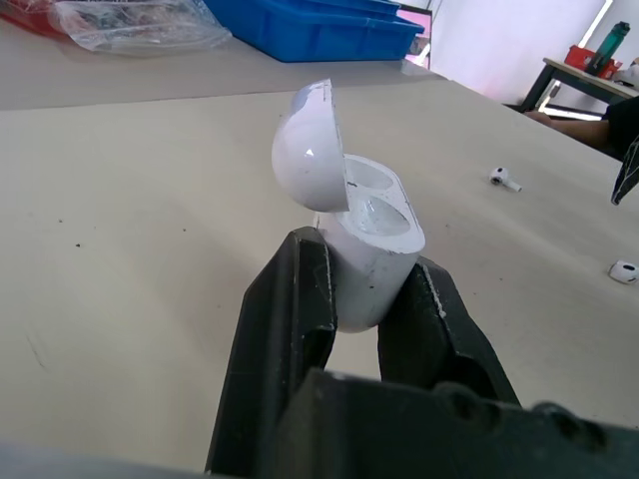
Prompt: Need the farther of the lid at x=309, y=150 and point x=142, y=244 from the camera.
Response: point x=142, y=244

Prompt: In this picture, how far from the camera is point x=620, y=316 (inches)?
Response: 9.8 inches

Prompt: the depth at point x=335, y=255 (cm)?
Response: 7.5 centimeters

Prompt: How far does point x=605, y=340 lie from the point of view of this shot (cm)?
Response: 22.6 centimeters

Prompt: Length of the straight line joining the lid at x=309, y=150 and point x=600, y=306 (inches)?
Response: 10.6 inches

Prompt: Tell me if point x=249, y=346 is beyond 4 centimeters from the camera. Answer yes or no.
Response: yes

